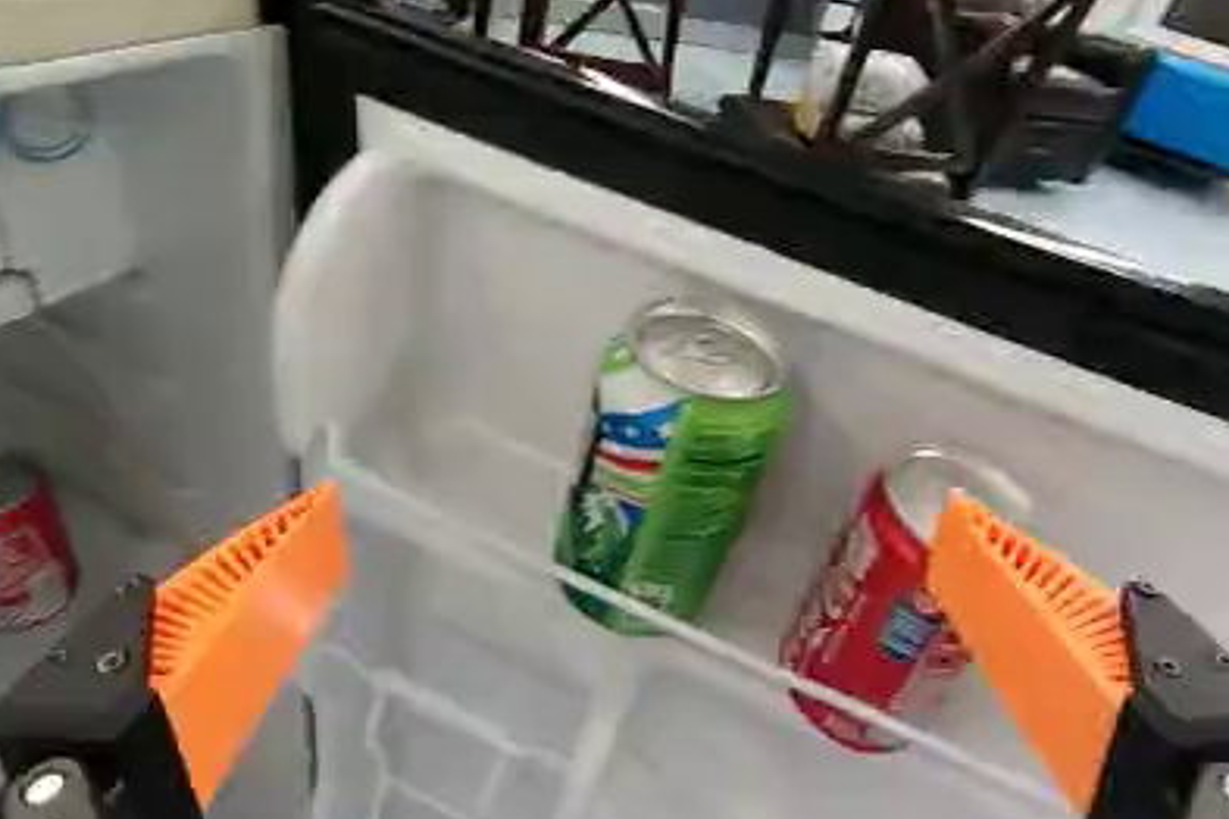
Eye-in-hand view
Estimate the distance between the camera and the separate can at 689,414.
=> Approx. 223 millimeters
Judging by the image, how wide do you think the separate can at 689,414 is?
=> Approx. 58 millimeters
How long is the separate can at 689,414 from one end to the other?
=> Approx. 104 millimeters
